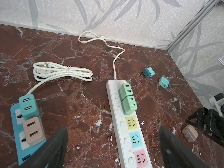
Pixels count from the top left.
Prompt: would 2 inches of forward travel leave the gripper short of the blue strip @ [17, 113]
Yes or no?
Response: Yes.

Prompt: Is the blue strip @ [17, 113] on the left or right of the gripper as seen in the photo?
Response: Going by the photo, left.

